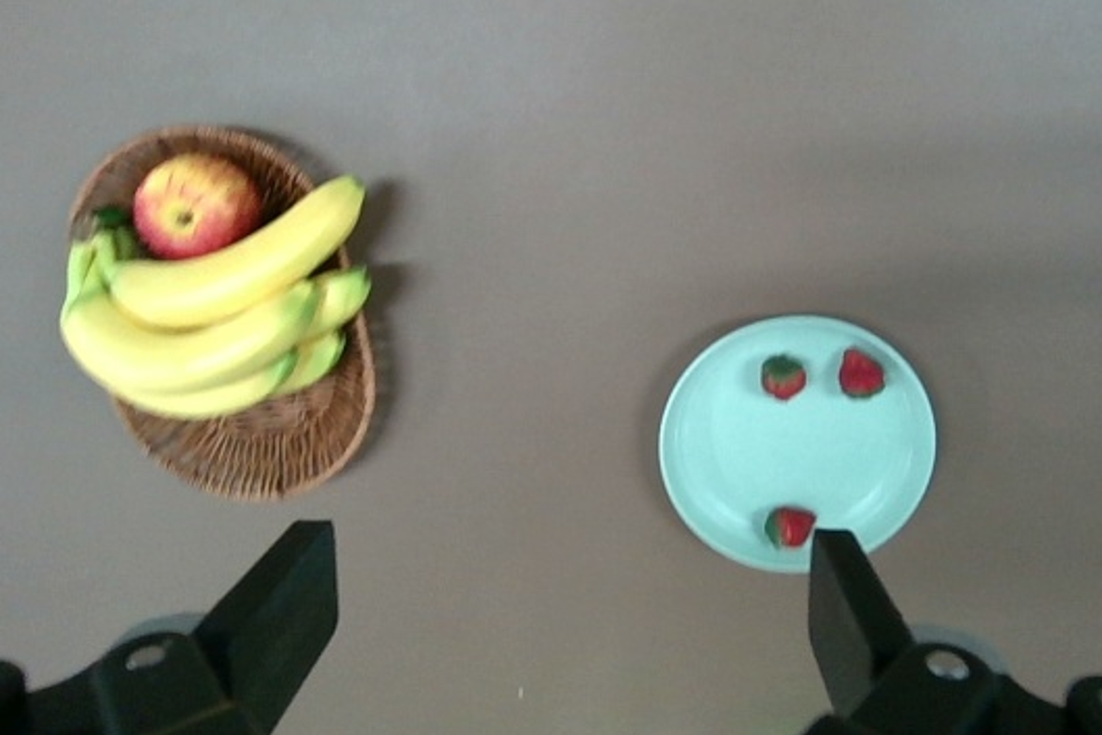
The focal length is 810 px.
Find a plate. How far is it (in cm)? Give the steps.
Location: (746, 452)
Opposite edges: (664, 484), (928, 399)
Size in pixels = √((928 - 664)² + (484 - 399)²) = 277 px
Physical size ≈ 20.0 cm
Depth = focal length · physical size / size in pixels = 810 · 20.0 / 277 = 58.5 cm
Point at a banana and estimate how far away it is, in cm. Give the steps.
Location: (205, 290)
Opposite edges: (124, 309), (357, 218)
Size in pixels = √((357 - 124)² + (309 - 218)²) = 250 px
Physical size ≈ 16.2 cm
Depth = focal length · physical size / size in pixels = 810 · 16.2 / 250 = 52.5 cm
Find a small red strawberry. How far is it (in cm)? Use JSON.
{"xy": [861, 373], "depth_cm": 57.1}
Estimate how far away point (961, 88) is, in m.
0.549
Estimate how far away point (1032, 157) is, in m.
0.557
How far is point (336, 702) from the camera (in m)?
0.681
